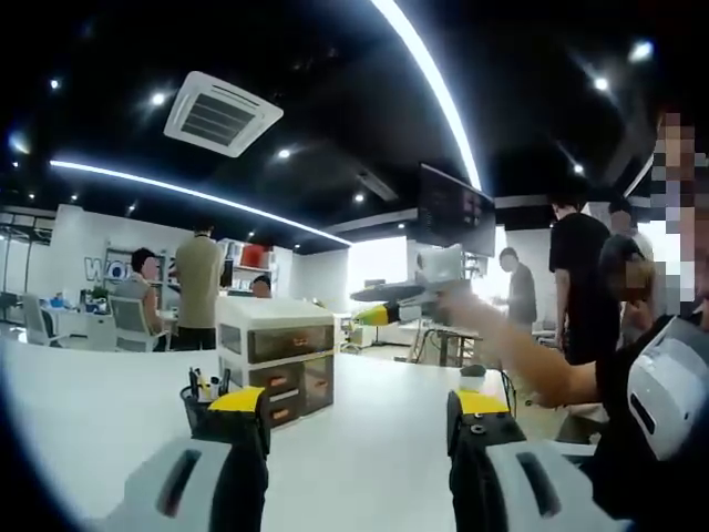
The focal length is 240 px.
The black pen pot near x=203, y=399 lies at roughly 0.9 feet from the camera.
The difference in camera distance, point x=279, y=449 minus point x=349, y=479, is 0.2 feet.
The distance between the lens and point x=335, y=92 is 5.6 feet.
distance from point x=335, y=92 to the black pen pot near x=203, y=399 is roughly 8.1 feet
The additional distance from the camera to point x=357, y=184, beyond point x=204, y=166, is 3.3 feet.
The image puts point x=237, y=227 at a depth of 15.7 feet.
